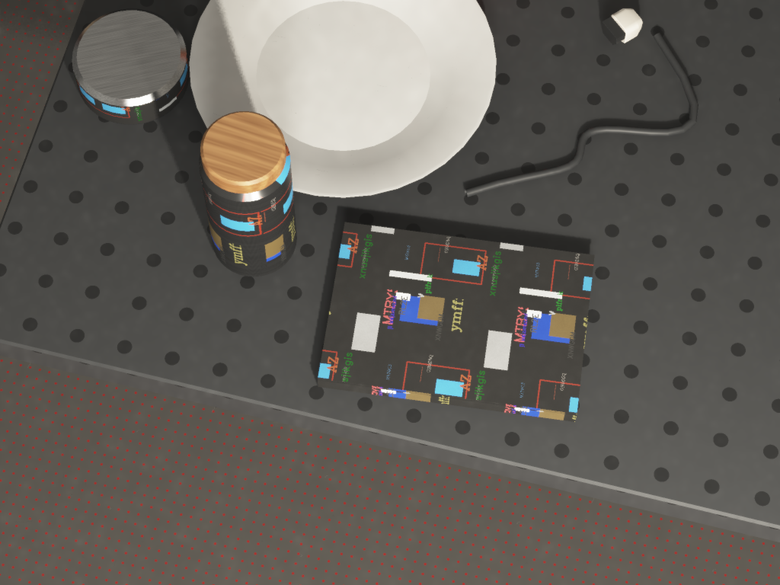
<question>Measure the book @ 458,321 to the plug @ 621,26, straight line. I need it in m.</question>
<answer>0.3 metres</answer>
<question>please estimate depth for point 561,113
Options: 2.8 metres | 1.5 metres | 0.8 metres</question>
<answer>1.5 metres</answer>
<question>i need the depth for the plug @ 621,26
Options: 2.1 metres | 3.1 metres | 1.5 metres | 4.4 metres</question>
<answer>1.5 metres</answer>
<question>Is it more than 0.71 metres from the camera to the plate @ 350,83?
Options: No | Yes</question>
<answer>Yes</answer>
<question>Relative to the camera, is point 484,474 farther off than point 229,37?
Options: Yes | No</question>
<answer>Yes</answer>
